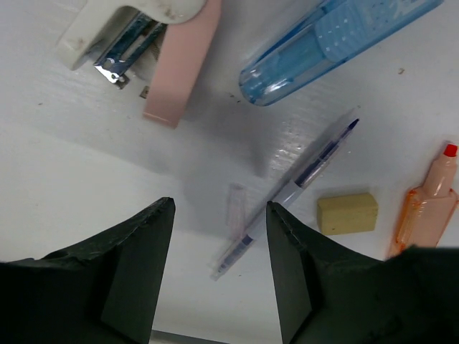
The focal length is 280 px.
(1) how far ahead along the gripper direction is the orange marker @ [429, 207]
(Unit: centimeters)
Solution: 0.7
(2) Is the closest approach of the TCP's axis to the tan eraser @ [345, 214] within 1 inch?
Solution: No
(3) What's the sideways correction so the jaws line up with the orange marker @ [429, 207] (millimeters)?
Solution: right: 122
